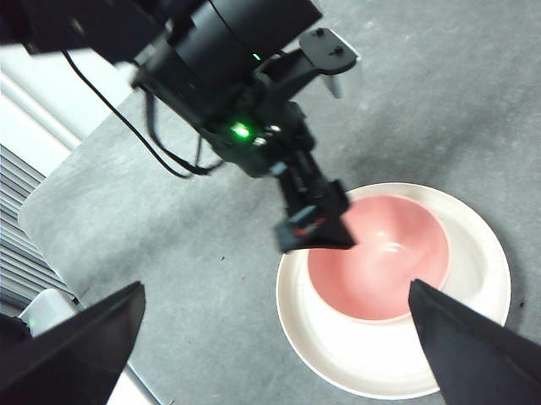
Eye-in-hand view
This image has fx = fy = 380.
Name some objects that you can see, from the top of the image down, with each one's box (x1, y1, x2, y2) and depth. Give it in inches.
- white plate: [276, 183, 511, 399]; 12.6 in
- pink bowl: [308, 195, 450, 322]; 14.4 in

